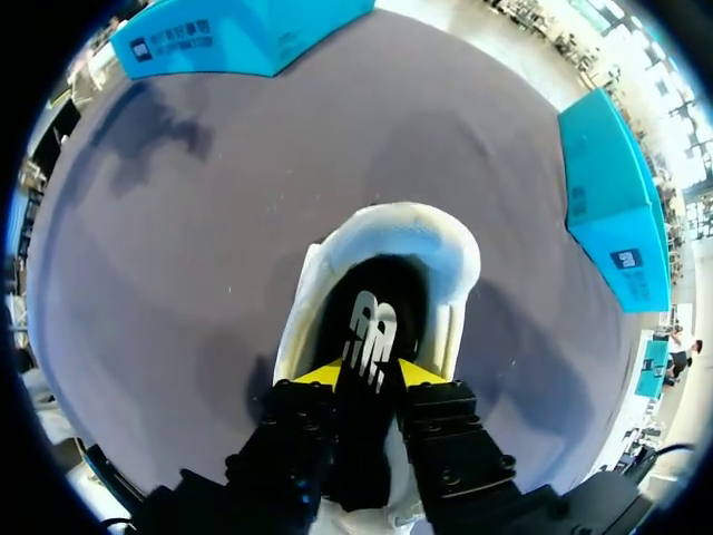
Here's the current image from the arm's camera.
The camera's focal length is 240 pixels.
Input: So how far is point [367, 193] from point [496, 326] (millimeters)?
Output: about 168 millimeters
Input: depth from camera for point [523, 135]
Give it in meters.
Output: about 0.236 meters
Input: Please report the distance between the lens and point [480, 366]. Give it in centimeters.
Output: about 19.0 centimeters
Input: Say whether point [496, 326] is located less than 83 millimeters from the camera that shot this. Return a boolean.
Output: false
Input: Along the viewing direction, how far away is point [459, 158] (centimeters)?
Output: about 20.4 centimeters
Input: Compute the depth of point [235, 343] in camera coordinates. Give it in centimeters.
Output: about 15.0 centimeters
